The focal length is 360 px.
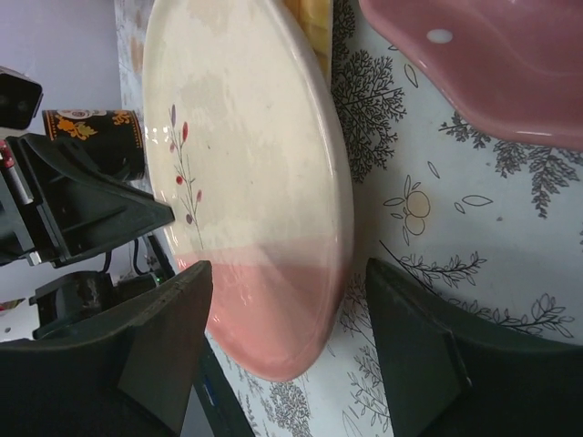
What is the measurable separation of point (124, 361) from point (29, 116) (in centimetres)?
30.6

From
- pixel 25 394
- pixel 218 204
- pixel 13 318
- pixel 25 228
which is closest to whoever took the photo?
pixel 25 394

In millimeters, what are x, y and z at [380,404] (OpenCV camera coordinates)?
(41, 84, 164)

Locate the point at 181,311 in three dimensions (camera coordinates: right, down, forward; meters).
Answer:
(-0.033, 0.027, 0.108)

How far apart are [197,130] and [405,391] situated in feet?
0.527

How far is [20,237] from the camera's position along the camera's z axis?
254 millimetres

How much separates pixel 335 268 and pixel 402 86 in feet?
0.224

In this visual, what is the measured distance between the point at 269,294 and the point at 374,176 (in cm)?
7.3

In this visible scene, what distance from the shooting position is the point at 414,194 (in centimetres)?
12.9

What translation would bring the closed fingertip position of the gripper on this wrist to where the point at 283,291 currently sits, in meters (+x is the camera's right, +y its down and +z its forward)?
(-0.002, 0.012, 0.009)

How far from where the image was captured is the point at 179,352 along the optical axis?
0.107 metres

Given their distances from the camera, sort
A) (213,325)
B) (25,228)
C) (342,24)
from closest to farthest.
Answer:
(342,24) → (213,325) → (25,228)

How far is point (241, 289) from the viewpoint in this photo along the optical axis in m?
0.192

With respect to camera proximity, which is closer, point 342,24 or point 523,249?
point 523,249

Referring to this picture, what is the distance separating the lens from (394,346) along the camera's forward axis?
0.107m

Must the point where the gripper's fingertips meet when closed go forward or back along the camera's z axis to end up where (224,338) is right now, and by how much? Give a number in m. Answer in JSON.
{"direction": "forward", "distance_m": 0.072}

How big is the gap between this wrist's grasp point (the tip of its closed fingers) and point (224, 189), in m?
0.059

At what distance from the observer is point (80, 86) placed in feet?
1.874

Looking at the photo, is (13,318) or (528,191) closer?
(528,191)

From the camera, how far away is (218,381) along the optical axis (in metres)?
0.381

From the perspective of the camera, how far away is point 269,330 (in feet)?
0.580

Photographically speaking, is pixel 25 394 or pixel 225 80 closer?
pixel 25 394

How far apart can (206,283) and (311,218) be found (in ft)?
0.157

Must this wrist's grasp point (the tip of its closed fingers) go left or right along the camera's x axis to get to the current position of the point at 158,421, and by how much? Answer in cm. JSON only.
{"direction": "left", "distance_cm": 3.3}

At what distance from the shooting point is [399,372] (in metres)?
0.103

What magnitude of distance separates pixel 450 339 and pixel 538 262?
47 millimetres

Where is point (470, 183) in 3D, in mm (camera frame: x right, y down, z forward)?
(56, -12, 111)
